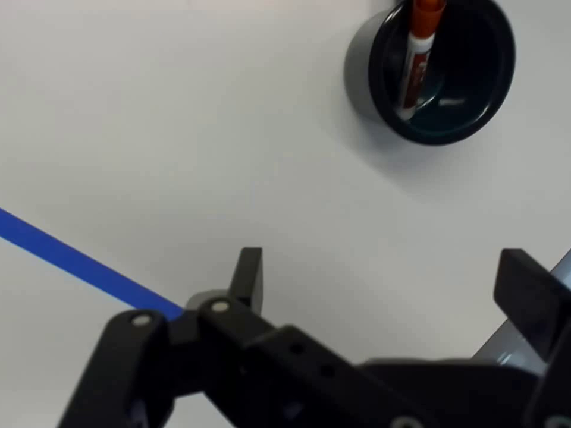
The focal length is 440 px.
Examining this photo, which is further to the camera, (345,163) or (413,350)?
(413,350)

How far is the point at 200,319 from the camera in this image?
0.366ft

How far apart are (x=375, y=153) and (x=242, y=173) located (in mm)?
122

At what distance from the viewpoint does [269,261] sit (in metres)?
0.422

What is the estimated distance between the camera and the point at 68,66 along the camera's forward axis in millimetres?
348

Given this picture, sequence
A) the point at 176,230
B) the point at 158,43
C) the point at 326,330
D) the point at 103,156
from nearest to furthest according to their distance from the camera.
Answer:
the point at 158,43 → the point at 103,156 → the point at 176,230 → the point at 326,330

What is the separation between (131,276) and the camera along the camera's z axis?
41.1 cm

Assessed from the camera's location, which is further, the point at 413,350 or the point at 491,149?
the point at 413,350

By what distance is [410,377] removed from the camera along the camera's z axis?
0.091m

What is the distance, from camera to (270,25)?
354 mm

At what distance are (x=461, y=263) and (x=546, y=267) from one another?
9.7 centimetres

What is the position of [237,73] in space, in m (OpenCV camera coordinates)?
(-0.040, -0.117, 0.363)

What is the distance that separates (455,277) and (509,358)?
131 millimetres

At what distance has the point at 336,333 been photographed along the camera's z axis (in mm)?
457

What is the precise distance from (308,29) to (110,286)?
0.291 metres

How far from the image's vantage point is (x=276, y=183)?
397mm

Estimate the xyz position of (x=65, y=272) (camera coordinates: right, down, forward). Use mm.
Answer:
(-201, 54, 403)

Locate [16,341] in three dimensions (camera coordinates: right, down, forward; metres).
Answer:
(-0.255, 0.121, 0.421)

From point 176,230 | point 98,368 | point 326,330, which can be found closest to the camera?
point 98,368

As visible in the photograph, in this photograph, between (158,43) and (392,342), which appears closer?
(158,43)

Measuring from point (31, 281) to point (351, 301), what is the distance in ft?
0.995

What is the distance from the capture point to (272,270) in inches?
16.75

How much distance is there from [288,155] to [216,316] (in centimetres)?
29.0
